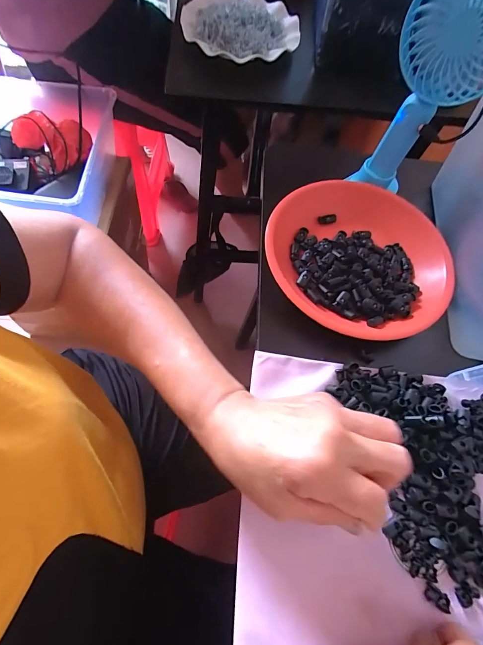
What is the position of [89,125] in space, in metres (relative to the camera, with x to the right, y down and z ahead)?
(-0.330, -0.423, 0.689)

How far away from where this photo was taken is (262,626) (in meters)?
0.248

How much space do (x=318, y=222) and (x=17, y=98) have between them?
689 mm

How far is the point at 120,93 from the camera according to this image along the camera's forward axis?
75.7 centimetres

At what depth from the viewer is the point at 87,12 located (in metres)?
0.655

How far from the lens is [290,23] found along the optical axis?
546mm

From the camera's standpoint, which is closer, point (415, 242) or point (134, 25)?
point (415, 242)

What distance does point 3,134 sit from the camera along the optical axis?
2.198 feet

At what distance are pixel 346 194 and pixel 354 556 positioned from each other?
1.169 ft

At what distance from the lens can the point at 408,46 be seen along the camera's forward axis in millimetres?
318

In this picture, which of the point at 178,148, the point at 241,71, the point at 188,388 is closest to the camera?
the point at 188,388

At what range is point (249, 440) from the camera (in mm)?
225

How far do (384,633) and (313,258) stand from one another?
1.033 ft

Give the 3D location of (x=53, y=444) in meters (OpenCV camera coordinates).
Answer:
(-0.119, 0.076, 0.204)

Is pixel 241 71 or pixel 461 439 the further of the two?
pixel 241 71

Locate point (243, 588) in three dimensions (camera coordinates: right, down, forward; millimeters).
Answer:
(0, 196, 256)

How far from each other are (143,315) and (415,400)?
249mm

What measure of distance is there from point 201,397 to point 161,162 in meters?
1.157

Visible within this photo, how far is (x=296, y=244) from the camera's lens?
0.384 meters

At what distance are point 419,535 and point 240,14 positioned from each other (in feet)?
2.306

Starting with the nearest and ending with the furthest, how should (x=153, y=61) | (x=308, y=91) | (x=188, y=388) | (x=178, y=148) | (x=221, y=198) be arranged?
1. (x=188, y=388)
2. (x=308, y=91)
3. (x=221, y=198)
4. (x=153, y=61)
5. (x=178, y=148)

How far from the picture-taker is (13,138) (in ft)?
2.170

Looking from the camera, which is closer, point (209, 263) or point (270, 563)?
point (270, 563)
